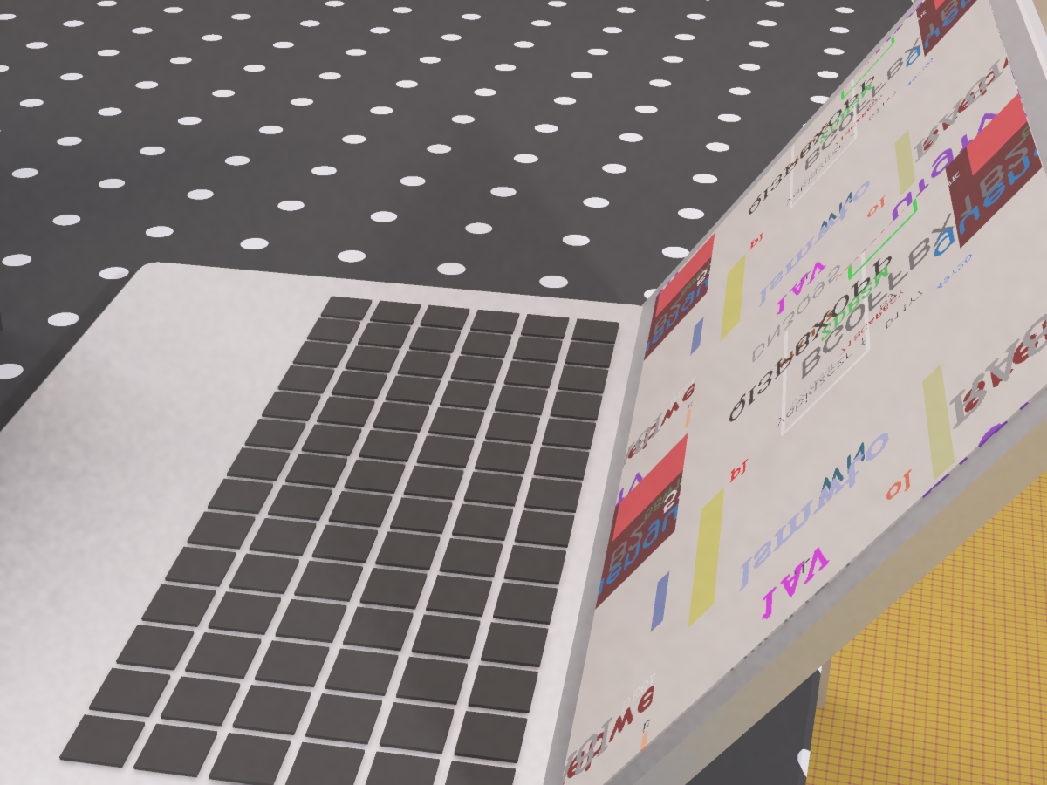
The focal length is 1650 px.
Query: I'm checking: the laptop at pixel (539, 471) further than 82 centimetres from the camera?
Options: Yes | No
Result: No
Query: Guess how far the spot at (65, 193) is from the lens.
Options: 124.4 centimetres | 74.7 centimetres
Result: 74.7 centimetres
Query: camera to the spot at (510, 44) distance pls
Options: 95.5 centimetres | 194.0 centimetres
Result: 95.5 centimetres
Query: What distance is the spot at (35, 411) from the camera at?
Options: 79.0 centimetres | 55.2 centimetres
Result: 55.2 centimetres
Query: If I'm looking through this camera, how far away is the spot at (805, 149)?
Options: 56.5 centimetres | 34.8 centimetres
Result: 56.5 centimetres
